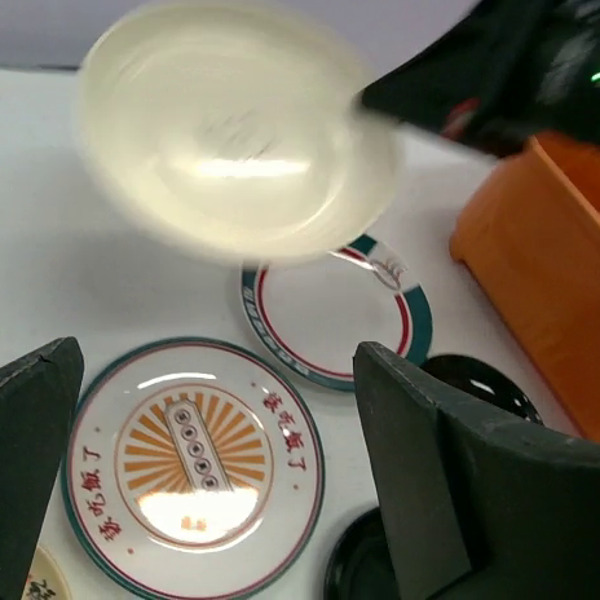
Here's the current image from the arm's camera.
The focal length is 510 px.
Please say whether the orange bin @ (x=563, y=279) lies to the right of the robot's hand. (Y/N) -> Y
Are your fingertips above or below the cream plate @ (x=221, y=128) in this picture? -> below
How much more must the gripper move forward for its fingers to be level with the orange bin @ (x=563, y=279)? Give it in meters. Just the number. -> 0.224
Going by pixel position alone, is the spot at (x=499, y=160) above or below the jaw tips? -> above
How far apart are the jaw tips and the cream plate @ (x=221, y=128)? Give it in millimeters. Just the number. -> 214
